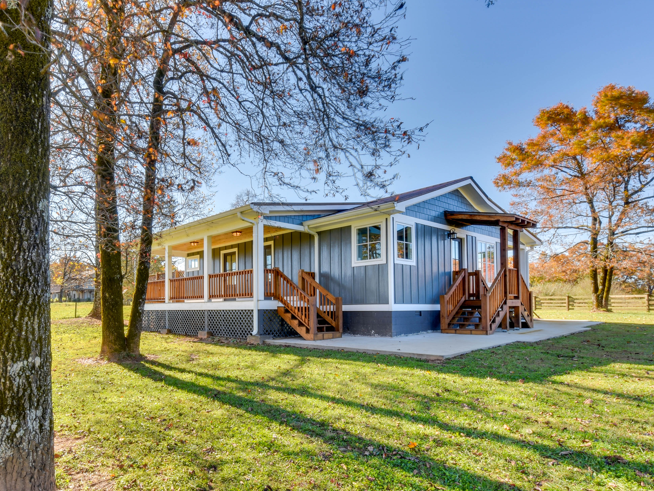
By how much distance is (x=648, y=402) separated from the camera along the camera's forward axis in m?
4.45

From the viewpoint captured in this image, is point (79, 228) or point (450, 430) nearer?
point (450, 430)

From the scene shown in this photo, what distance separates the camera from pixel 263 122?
6.01 meters

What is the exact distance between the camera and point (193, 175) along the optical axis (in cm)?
636

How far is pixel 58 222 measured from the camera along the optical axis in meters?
5.82

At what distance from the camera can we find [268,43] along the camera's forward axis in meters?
4.91

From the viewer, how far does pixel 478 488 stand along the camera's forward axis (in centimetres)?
268

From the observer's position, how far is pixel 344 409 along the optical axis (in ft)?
14.4

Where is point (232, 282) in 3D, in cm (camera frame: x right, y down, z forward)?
(-271, 105, 1169)

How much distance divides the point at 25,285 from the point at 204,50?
16.7 ft

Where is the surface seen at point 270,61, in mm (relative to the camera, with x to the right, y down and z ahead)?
(-761, -2466, 5487)

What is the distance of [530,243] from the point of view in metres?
17.0

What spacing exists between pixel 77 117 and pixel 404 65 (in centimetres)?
396

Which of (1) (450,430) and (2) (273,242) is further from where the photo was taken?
(2) (273,242)

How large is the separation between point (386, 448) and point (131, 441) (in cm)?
225

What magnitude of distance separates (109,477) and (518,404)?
4.00 metres

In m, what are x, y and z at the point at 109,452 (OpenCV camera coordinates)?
(-1.83, 1.74, 3.42)

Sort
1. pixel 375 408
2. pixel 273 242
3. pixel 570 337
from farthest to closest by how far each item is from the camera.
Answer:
pixel 273 242
pixel 570 337
pixel 375 408

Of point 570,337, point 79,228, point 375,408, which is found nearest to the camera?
point 375,408

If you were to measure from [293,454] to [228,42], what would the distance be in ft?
15.4

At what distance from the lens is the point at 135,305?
8.05 meters

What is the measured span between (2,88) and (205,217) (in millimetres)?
9620
